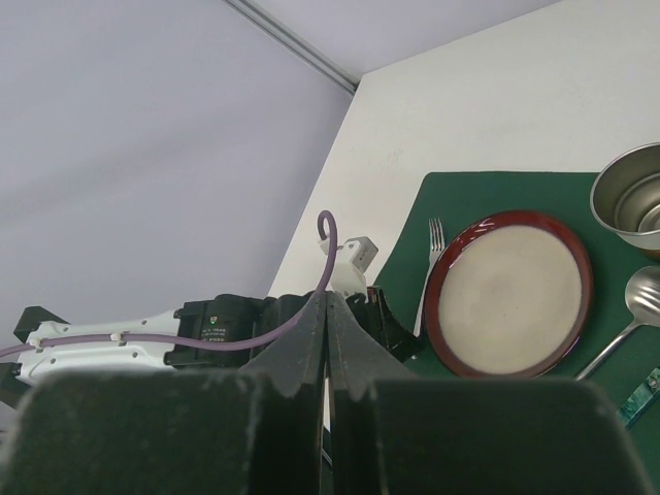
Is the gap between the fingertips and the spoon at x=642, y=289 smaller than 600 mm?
Yep
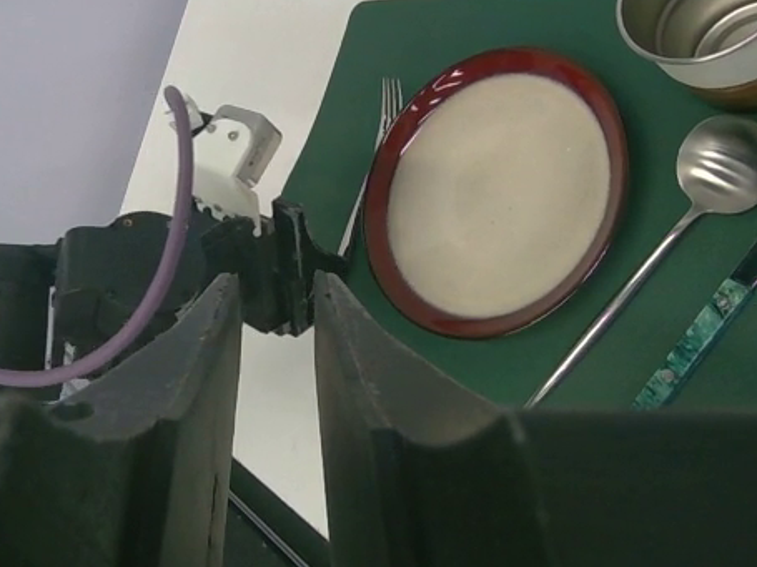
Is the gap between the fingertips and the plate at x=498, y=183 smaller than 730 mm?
Yep
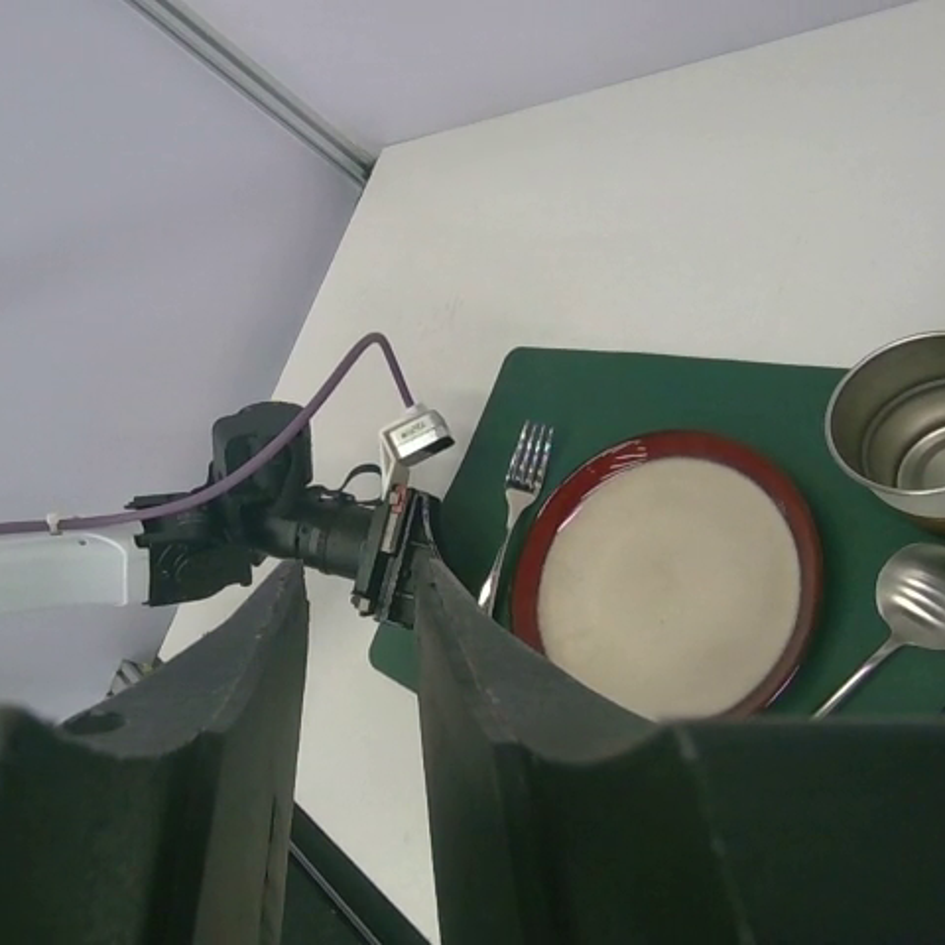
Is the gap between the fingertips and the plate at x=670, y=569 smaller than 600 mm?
Yep
